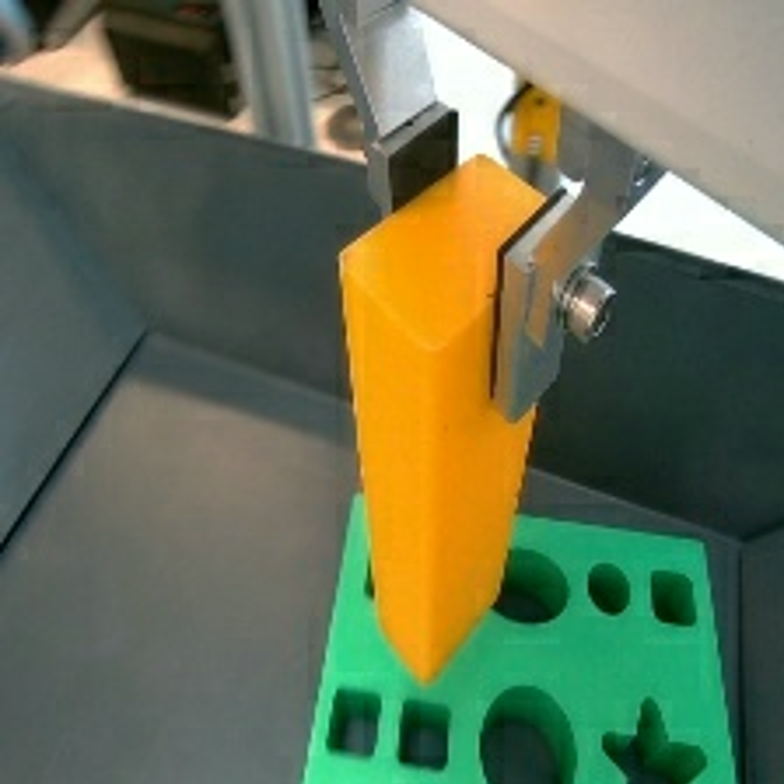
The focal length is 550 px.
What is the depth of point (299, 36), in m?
0.387
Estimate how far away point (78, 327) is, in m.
0.454
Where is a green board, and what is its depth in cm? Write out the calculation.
Position in the image: (575, 743)
Endpoints: (320, 698), (722, 698)
Apparent size = 722 − 320 = 402 px
Actual size ≈ 22.9 cm
Distance from the camera = focal length × actual size / apparent size = 550 × 22.9 / 402 = 31.3 cm
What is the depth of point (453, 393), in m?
0.124
